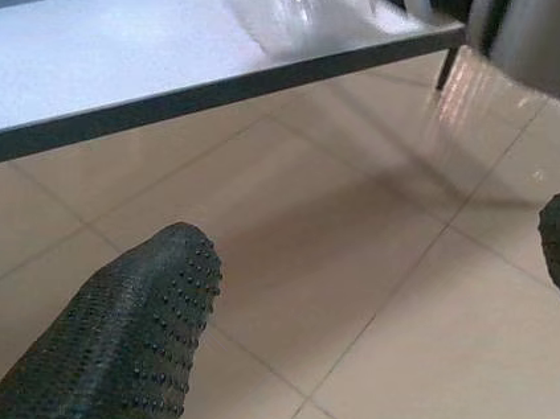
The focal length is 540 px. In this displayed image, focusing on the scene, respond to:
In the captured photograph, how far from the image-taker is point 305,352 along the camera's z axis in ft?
2.934

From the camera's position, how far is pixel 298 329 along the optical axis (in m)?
0.917

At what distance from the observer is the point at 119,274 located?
78 mm

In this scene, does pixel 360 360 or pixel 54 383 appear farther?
pixel 360 360

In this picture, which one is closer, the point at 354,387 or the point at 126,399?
the point at 126,399

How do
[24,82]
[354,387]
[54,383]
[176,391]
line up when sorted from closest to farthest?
[54,383], [176,391], [24,82], [354,387]

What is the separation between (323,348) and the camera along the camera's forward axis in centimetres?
90.2

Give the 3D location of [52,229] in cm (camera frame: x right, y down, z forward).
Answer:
(-39.6, 3.6, 98.8)

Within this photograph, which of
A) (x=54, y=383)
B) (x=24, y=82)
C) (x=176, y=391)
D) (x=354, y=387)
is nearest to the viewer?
(x=54, y=383)

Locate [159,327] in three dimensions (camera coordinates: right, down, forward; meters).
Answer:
(-0.017, 0.017, 0.077)

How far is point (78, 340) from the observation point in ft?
0.219

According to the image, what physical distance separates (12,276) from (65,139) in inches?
31.22

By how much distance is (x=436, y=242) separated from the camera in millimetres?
1060

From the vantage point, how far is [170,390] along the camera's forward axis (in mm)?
79

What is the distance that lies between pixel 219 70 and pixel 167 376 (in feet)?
0.687

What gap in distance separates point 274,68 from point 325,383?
0.696 m

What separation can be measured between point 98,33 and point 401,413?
0.766 m

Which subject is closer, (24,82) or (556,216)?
(556,216)

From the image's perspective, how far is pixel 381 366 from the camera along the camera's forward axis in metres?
0.892

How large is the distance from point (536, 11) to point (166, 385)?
0.191 meters

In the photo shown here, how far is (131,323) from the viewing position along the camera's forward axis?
70 millimetres

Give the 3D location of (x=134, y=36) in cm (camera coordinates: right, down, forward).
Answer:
(-7.2, -8.6, 27.6)
